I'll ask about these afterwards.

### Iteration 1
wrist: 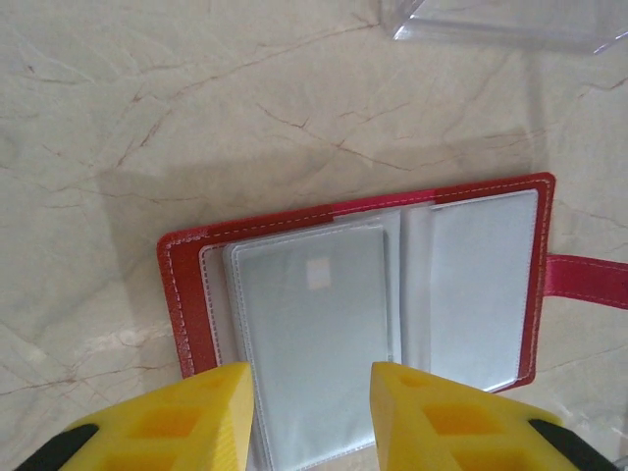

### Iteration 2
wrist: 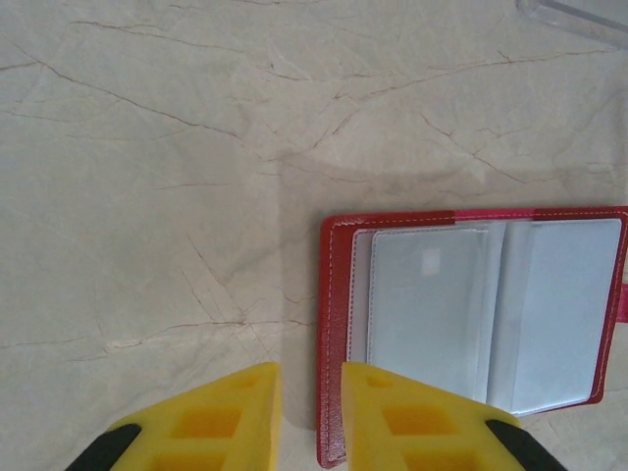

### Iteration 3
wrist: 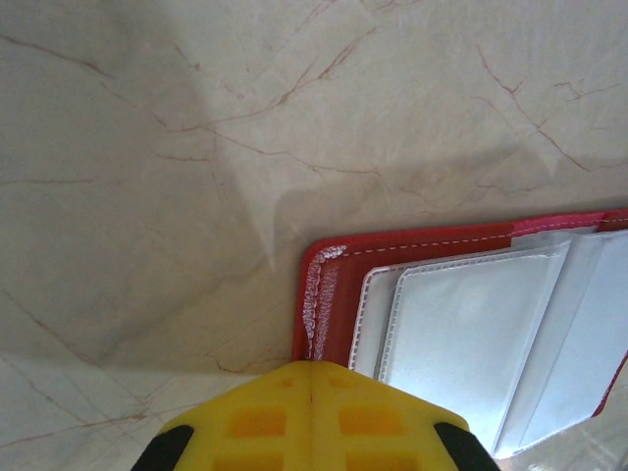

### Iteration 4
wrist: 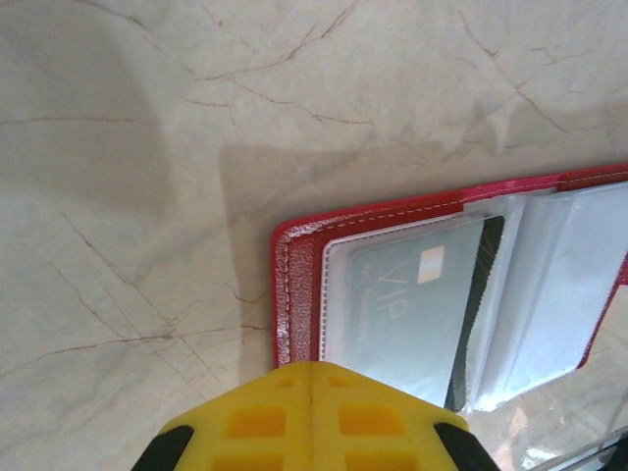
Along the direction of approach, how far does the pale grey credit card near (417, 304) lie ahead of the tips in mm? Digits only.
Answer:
28
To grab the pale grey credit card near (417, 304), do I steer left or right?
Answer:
right
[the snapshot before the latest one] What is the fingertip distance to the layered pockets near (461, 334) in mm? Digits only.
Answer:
45
